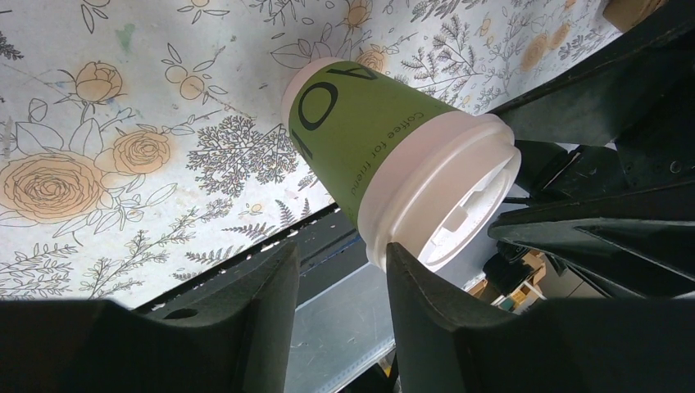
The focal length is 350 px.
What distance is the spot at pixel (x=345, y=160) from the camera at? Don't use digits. sixteen centimetres
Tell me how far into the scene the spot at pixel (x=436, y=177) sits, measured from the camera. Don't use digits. thirteen centimetres
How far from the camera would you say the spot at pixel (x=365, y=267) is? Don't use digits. forty-two centimetres
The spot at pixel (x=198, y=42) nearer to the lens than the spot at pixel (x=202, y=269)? yep
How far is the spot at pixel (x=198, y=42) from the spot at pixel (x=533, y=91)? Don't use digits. sixteen centimetres
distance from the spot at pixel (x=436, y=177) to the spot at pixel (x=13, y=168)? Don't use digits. eighteen centimetres
